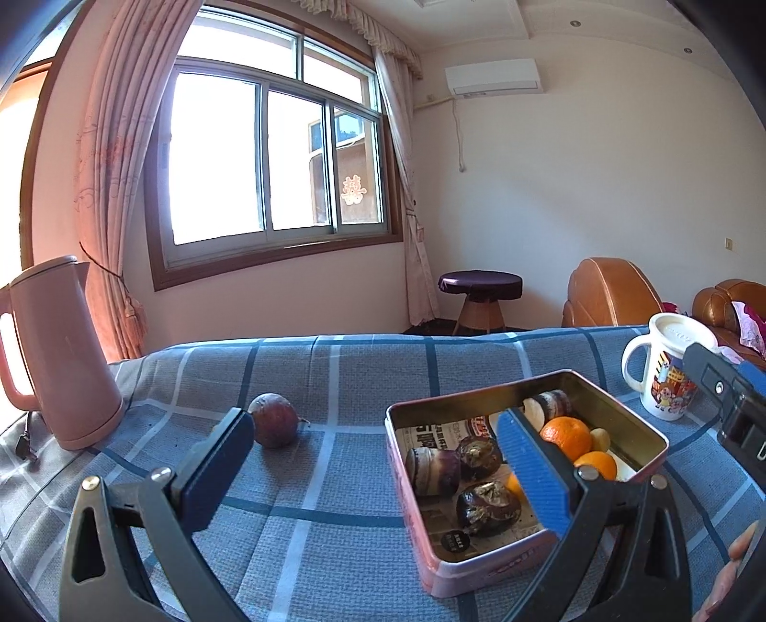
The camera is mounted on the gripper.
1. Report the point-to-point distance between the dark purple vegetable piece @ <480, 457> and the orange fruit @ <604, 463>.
10.0cm.
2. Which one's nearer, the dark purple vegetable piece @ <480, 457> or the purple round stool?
The dark purple vegetable piece.
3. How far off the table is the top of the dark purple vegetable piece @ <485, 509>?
3.0cm.
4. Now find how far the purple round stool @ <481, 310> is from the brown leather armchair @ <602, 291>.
98.0cm.
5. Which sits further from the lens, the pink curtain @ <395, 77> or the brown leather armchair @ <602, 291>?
The pink curtain.
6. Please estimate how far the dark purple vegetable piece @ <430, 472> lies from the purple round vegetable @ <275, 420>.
13.9cm.
